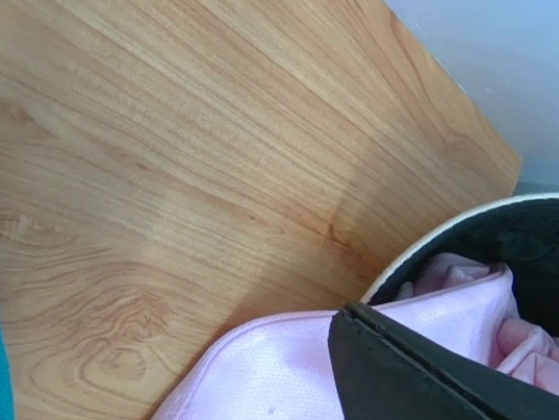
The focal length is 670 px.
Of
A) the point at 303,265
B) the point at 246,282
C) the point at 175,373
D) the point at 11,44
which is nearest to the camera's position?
the point at 11,44

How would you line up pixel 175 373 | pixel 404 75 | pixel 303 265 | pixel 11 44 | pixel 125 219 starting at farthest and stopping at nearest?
pixel 404 75, pixel 303 265, pixel 175 373, pixel 125 219, pixel 11 44

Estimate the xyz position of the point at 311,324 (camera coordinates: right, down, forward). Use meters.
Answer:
(0.010, 0.037, 0.222)

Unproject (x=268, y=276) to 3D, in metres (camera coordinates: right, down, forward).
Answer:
(-0.005, 0.023, 0.236)

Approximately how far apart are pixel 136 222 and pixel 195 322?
43 mm

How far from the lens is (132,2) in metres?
0.175

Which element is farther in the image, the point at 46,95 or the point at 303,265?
the point at 303,265

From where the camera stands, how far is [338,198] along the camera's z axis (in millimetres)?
264

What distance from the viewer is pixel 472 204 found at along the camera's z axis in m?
0.355

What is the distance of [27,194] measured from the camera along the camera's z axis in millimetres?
157

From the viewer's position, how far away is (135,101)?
180 millimetres

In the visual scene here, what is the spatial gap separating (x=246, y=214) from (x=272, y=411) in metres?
0.070

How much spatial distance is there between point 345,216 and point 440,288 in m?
0.044

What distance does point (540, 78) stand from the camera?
302 millimetres

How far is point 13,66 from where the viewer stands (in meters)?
0.149

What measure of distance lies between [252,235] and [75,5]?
9.7 centimetres

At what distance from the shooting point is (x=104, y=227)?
177 mm

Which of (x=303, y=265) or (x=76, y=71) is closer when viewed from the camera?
(x=76, y=71)

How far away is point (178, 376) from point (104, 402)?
2.9 cm

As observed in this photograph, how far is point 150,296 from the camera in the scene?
19.4 centimetres

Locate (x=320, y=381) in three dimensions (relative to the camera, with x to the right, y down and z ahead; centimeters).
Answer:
(1.3, 5.9, 23.7)

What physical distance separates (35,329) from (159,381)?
0.168 ft
